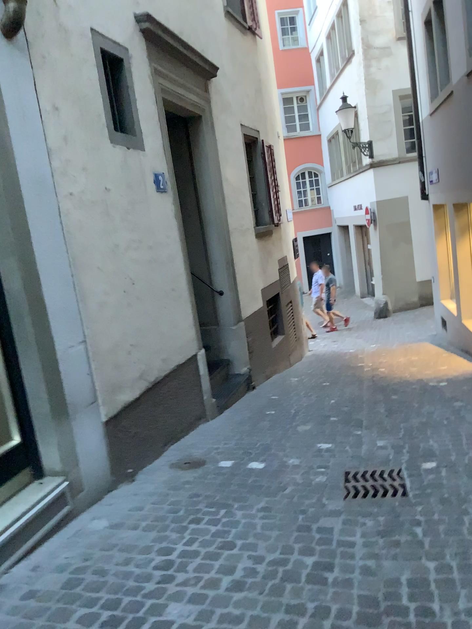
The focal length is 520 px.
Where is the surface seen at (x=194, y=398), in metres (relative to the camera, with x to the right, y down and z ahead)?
(-0.37, 0.82, 4.73)

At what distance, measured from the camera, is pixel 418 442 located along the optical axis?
12.9ft

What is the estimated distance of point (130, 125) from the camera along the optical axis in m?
4.09

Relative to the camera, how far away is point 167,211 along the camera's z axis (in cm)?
454

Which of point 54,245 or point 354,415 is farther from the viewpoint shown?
point 354,415

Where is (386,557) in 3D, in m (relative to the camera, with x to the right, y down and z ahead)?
(0.69, 1.14, 2.37)

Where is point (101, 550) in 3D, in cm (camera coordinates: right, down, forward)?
(-66, 119, 256)

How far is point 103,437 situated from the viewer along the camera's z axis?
11.2ft

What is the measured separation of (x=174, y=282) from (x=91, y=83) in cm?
173

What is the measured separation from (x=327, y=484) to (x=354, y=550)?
0.83 m

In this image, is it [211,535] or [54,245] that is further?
[54,245]

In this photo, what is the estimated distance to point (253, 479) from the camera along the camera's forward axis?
11.2ft

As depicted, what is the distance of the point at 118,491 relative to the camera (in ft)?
10.7

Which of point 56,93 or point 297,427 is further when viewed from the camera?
point 297,427

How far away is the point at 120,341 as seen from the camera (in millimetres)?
3660

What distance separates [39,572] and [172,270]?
268 centimetres

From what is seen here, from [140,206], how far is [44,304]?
1.46 metres

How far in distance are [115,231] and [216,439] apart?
186 cm

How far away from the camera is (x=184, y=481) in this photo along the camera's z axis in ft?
11.1

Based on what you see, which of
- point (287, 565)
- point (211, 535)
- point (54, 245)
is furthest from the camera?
point (54, 245)

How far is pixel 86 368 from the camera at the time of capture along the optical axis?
10.5 ft

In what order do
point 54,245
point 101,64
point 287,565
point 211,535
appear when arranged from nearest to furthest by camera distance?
point 287,565 → point 211,535 → point 54,245 → point 101,64

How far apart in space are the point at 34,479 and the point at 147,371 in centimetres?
128
